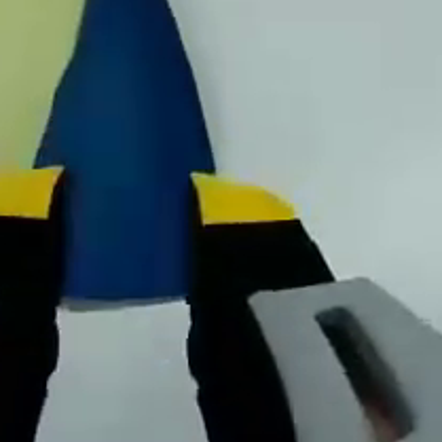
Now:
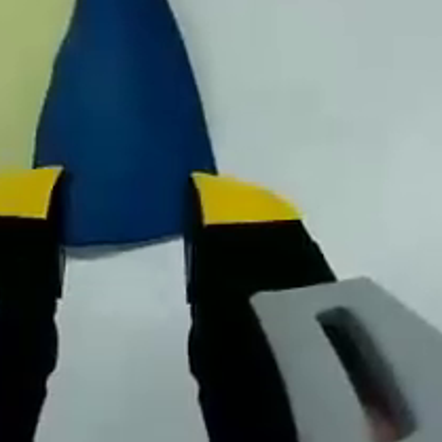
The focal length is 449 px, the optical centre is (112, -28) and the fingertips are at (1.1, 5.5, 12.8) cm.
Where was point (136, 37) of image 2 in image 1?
[142, 55]
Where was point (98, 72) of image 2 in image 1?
[103, 88]
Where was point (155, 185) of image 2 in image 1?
[158, 203]
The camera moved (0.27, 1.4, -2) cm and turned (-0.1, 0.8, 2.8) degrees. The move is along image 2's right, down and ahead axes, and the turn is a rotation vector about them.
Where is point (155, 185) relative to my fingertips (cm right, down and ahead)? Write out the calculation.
In image 1: (158, 203)
Lens distortion: too large to triangulate
Estimated depth ≈ 19.1 cm
Right of the camera ≈ 2.0 cm
Down from the camera ≈ 9.9 cm
From the fingertips = (right, down, depth) - fingertips = (2.0, 9.9, 19.1) - (1.1, 5.5, 12.8) = (0.9, 4.4, 6.3) cm
If I closed now, would that point be between the fingertips? no
